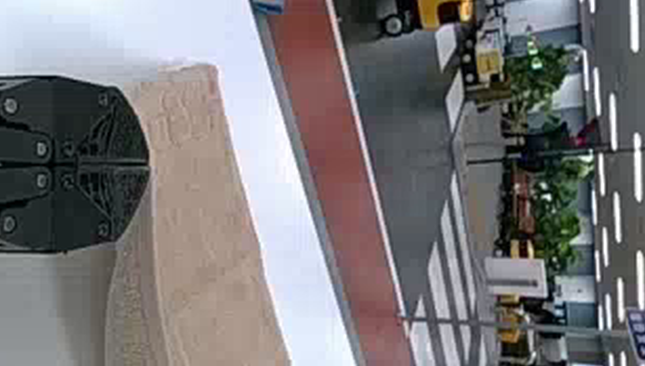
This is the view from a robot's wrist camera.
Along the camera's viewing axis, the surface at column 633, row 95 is 7.9 m out.
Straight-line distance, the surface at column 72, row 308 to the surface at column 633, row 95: 9.5 m.
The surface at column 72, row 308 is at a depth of 0.3 m.
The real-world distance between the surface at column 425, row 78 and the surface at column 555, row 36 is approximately 10.3 m.
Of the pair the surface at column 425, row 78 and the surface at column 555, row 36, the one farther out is the surface at column 555, row 36.
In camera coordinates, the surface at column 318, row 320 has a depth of 0.7 m.
